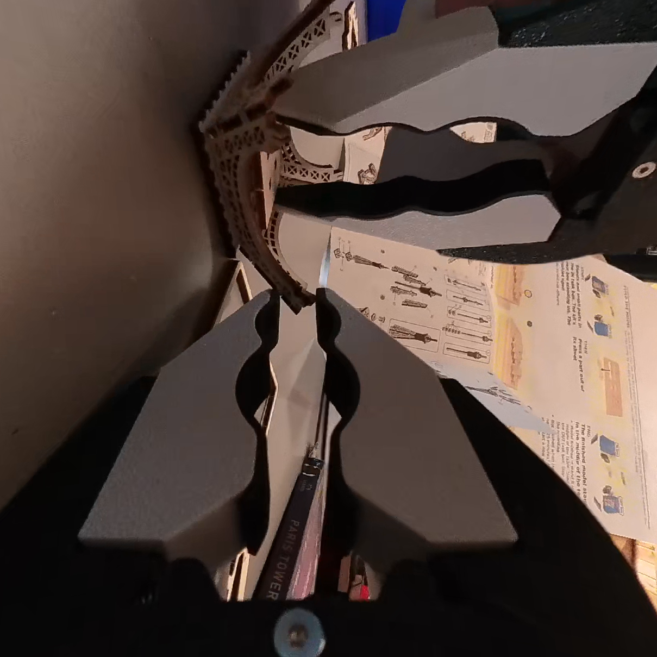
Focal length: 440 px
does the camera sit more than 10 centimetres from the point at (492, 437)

Nope

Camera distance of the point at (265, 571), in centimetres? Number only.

24.2

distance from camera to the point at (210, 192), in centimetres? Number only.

12.7

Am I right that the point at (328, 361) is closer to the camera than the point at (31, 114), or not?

Nope

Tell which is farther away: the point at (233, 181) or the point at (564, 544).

point at (233, 181)

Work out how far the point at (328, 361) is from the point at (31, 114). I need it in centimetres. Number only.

7.3

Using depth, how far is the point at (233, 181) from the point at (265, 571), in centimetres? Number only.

21.4

